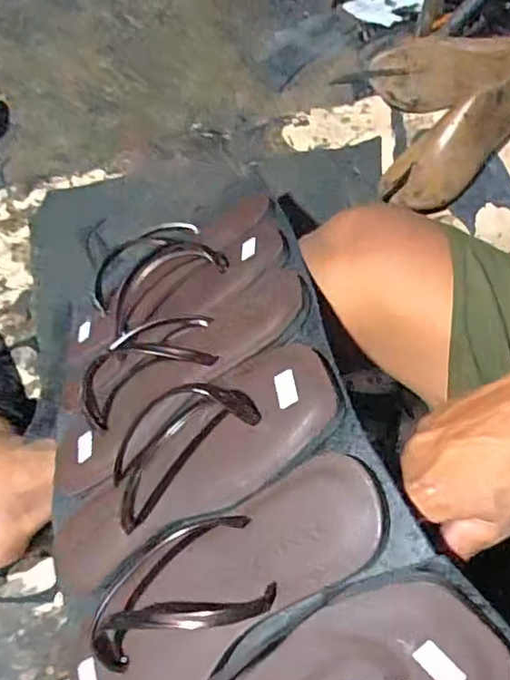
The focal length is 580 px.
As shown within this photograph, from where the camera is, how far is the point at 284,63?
30.54 inches

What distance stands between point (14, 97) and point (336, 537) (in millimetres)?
754

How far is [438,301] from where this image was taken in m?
0.387

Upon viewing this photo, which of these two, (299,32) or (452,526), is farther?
(299,32)

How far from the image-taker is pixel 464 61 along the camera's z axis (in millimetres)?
657

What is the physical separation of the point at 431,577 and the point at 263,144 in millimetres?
564

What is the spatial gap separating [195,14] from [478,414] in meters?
0.730

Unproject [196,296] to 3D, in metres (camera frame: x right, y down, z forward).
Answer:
(-0.044, -0.034, 0.478)

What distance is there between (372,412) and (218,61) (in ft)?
1.709

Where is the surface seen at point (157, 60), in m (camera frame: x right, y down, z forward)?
(-0.125, -0.372, 0.805)

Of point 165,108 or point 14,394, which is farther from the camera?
point 165,108

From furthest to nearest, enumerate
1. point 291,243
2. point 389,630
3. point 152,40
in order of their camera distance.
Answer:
1. point 152,40
2. point 291,243
3. point 389,630

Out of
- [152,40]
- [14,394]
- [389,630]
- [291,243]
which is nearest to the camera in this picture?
[389,630]

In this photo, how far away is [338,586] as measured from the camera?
0.940 feet

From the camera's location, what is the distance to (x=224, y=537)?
0.333 metres

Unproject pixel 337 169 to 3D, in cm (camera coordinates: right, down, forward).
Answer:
(10.0, -20.1, 68.4)

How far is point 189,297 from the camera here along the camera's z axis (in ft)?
1.597

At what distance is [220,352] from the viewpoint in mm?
409

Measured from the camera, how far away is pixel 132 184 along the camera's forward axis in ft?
2.356

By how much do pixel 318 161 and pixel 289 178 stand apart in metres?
0.044

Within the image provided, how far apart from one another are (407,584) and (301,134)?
564mm

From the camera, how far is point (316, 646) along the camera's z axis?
0.291 meters
